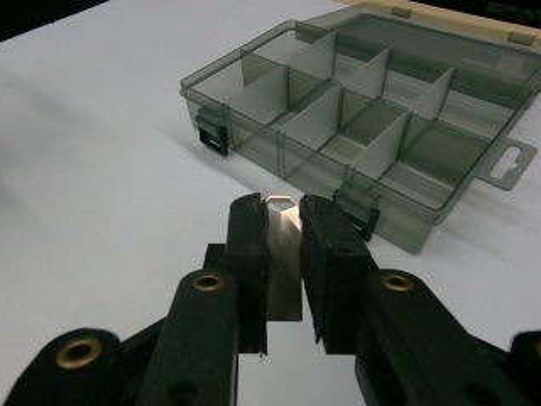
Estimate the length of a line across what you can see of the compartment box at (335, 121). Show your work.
Real size: about 22.0 cm
Edges: (182, 94), (532, 156)
Size in the image = sqrt((532 - 182)^2 + (156 - 94)^2) = 355 px
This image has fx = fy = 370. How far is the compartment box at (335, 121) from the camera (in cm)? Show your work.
Distance from the camera = focal length * real size / size in the image = 370 * 22.0 / 355 = 22.9 cm
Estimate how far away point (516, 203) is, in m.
0.22
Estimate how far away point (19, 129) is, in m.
0.32
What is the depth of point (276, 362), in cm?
17.2
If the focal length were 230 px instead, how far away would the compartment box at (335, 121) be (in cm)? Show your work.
Distance from the camera = focal length * real size / size in the image = 230 * 22.0 / 355 = 14.3 cm
